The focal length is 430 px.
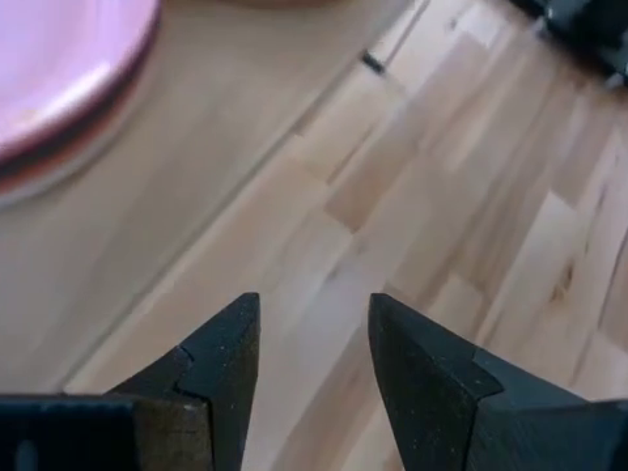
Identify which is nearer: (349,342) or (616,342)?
(349,342)

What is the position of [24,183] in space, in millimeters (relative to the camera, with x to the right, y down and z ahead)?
(-104, -19, 143)

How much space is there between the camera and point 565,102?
49.6 centimetres

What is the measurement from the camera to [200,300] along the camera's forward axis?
1.032 feet

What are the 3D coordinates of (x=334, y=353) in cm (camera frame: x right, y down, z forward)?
(1.5, 9.2, 32.9)

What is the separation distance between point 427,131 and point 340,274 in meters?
0.178

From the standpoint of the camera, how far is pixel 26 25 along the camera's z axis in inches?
6.30

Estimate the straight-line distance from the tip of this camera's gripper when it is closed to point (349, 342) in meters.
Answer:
0.236

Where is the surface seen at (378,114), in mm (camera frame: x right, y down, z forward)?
(62, -118, 419)

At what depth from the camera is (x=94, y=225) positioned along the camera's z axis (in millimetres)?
170

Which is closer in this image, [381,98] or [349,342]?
[349,342]

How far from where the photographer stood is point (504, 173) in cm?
43.7

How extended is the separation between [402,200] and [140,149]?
260 mm

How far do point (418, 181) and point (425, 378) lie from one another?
347mm

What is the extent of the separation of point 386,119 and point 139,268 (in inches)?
12.37

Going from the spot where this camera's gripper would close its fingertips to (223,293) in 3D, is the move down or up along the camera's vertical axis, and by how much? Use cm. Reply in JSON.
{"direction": "down", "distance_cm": 2.4}

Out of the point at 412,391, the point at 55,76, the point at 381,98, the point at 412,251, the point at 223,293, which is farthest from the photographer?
the point at 381,98

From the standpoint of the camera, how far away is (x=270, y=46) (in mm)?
224

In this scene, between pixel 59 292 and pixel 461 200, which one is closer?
pixel 59 292

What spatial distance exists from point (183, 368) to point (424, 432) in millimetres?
44

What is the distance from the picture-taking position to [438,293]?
0.371 meters

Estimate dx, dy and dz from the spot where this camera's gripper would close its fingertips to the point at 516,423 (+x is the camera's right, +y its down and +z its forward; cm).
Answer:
(2.3, 0.3, -5.7)

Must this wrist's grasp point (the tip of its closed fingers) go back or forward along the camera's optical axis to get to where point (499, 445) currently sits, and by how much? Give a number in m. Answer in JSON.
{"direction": "back", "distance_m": 0.053}

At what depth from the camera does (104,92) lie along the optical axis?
0.140 m

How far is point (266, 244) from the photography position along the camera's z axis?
34.4 cm

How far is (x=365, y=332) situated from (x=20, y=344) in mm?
248

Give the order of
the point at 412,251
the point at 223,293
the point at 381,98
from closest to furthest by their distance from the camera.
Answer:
the point at 223,293 → the point at 412,251 → the point at 381,98
